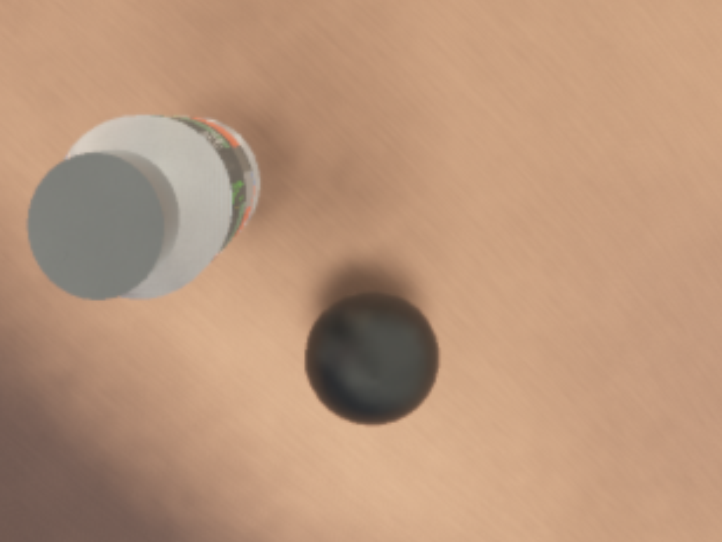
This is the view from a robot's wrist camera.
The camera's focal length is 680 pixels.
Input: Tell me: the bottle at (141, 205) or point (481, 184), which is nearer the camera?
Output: the bottle at (141, 205)
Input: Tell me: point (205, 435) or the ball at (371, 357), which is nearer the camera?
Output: the ball at (371, 357)
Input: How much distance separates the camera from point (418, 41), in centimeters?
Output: 21.4 cm
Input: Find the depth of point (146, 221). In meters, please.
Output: 0.130 m
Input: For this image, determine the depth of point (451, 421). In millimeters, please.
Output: 242 mm
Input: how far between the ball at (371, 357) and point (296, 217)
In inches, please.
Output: 2.3 in
